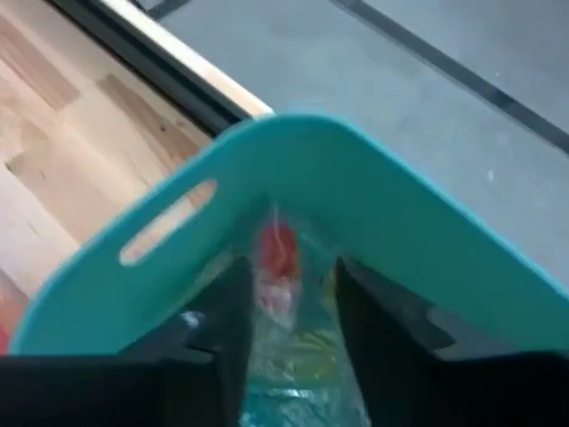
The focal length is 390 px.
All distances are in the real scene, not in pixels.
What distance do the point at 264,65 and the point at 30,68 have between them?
123.8cm

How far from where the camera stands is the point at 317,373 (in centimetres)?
17.6

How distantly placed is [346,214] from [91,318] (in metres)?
0.116

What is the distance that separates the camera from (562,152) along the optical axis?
1.353 m

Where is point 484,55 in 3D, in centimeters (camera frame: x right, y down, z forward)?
(76.3, -60.6, 150.0)

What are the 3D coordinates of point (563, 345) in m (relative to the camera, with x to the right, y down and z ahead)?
(0.099, 0.047, 0.140)

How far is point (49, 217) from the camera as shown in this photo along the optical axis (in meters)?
0.211

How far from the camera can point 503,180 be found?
1290 millimetres

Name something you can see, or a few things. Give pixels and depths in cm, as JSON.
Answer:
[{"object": "teal bin", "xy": [388, 203], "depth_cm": 15.9}]

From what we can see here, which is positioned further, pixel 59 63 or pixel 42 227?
pixel 59 63

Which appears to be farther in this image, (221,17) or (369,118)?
(221,17)

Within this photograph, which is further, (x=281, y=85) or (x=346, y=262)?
(x=281, y=85)

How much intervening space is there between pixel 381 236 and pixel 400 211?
0.072 ft

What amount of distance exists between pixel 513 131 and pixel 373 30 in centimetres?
63.6

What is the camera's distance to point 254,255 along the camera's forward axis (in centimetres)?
19.6

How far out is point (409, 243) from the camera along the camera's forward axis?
0.166m

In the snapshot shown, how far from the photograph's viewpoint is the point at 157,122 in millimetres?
240

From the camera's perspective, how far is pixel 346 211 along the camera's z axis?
0.594 ft
